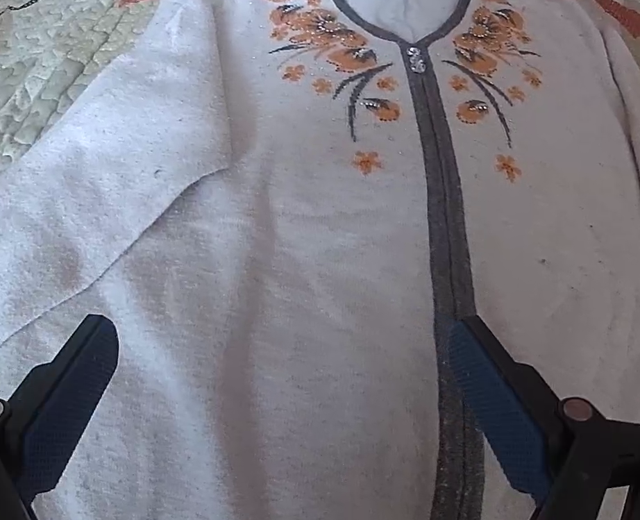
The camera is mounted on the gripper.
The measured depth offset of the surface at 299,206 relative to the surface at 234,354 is 4.2 cm.
